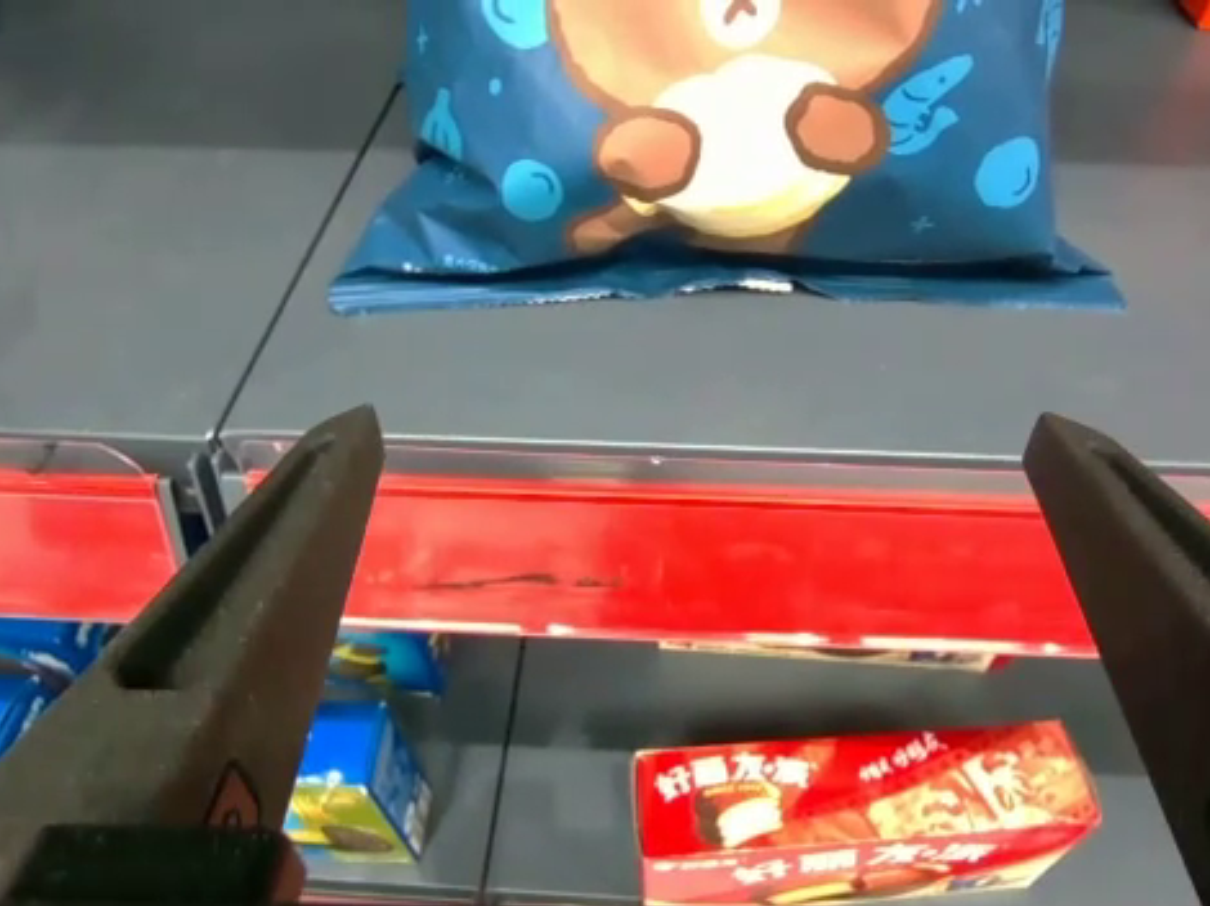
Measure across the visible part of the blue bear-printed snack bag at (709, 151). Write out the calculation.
Actual size ≈ 15.8 cm
Edges: (421, 155), (1047, 148)
Apparent size = √((1047 - 421)² + (155 - 148)²) = 626 px
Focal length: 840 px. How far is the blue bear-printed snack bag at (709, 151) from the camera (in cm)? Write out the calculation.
Depth = focal length × actual size / apparent size = 840 × 15.8 / 626 = 21.2 cm
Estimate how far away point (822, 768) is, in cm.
45.8
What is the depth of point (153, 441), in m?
0.201
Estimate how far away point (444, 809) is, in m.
0.507
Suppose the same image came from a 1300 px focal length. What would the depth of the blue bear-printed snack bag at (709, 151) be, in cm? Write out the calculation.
Depth = focal length × actual size / apparent size = 1300 × 15.8 / 626 = 32.8 cm
